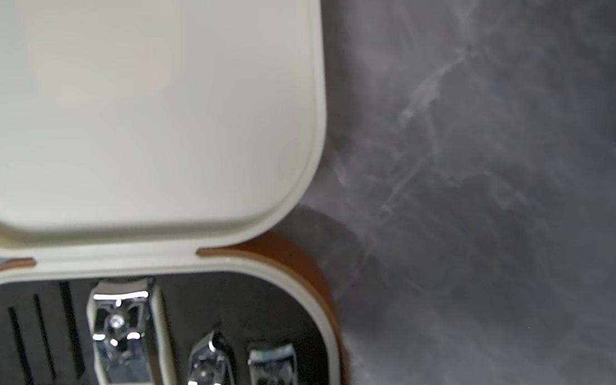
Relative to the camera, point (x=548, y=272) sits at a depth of 0.114 m.
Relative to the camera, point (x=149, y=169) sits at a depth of 0.098 m.
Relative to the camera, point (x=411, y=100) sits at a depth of 0.101 m.
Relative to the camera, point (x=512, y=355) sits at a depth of 0.119 m.
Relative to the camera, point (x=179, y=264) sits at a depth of 0.093 m.
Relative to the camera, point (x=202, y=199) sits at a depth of 0.101 m.
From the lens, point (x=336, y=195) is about 0.105 m away.
